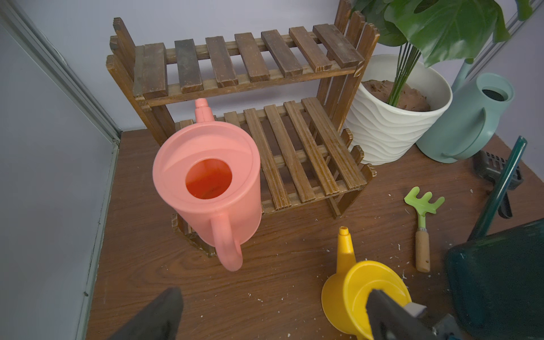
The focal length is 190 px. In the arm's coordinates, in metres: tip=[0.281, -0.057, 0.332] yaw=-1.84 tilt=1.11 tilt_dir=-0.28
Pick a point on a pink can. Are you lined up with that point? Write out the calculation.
Pink can: pixel (206, 183)
Spot straight below the gripper: (267, 322)
Gap right in the image ≈ -0.063 m
Gap up in the image ≈ 0.094 m
Image right, in the arm's axes = (cos(yaw), sin(yaw)) = (cos(-1.84), sin(-1.84)) = (-0.266, -0.964)
Image up, in the arm's axes = (-sin(yaw), cos(yaw)) = (0.964, -0.266)
Move = gap right × image right + gap up × image up = -0.063 × (-0.266, -0.964) + 0.094 × (0.964, -0.266) = (0.107, 0.036) m
Goal = tip + move = (0.281, -0.057) + (0.107, 0.036) = (0.388, -0.021) m
Length of the move = √(0.107² + 0.036²) = 0.113 m
Lined up (within 0.02 m)? 0.113 ≥ 0.02, so no
